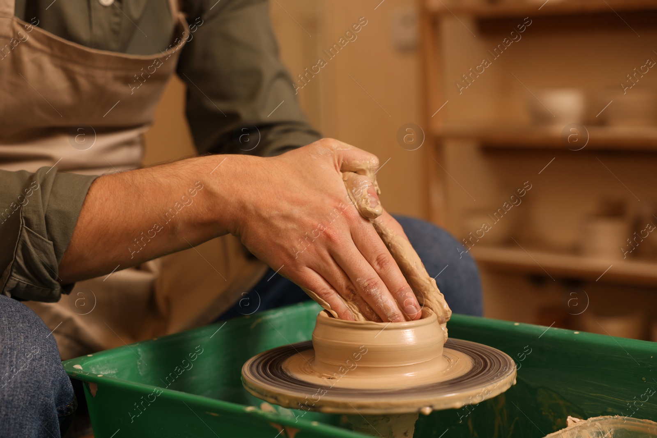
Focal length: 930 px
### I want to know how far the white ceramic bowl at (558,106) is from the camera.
83.8 inches

